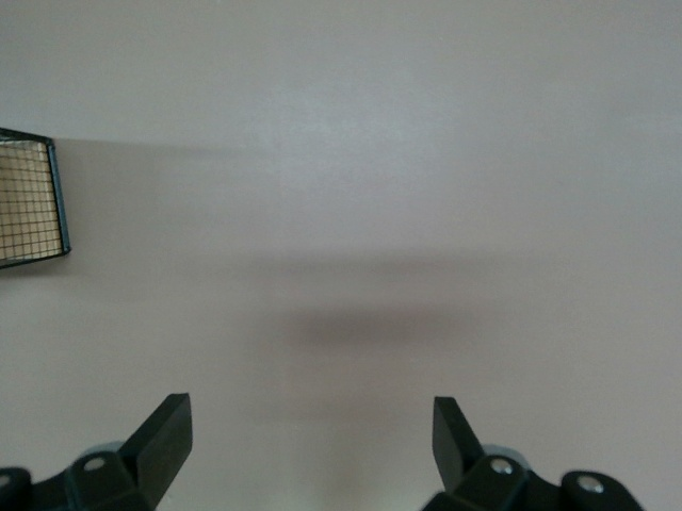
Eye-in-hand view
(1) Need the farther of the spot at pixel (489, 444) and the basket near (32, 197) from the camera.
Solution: The spot at pixel (489, 444)
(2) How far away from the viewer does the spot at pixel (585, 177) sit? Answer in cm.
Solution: 54.4 cm
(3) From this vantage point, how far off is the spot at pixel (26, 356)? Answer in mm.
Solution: 598 mm
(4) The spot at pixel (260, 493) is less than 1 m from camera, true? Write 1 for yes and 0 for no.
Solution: 1
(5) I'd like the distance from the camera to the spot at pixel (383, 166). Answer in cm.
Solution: 54.7 cm
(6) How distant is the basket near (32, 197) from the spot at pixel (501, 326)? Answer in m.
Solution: 0.638 m
